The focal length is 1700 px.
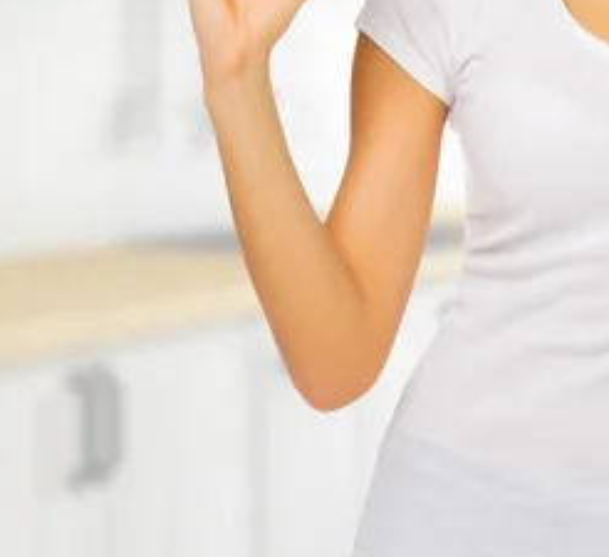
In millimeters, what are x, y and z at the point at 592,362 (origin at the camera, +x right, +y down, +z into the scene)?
(146, 43, 857)

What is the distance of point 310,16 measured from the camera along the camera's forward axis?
11.9 feet

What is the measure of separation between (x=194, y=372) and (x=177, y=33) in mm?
1080

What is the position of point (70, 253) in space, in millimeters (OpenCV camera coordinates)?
(-405, -45, 3005)

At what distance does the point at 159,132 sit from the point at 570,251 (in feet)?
8.00

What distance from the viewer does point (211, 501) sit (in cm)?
242

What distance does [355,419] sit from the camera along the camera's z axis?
272 centimetres

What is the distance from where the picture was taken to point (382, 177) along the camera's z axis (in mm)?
902

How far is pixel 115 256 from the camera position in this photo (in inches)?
116

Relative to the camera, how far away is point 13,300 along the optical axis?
234 centimetres

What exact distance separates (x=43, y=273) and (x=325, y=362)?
6.06 feet

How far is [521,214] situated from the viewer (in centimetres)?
88

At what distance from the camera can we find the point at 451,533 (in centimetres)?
89

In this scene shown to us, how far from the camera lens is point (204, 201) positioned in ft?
11.1

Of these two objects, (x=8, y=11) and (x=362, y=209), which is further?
(x=8, y=11)

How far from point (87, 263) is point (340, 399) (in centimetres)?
193

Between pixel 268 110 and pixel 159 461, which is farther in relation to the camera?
pixel 159 461

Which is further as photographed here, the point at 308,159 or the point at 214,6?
the point at 308,159

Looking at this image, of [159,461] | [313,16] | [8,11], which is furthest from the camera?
[313,16]

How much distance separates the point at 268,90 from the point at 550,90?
144 millimetres

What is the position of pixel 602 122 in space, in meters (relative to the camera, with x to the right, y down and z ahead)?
(0.15, -0.08, 0.84)

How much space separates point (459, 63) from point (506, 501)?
0.23 meters

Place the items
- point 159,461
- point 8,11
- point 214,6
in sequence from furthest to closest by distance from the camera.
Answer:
1. point 8,11
2. point 159,461
3. point 214,6
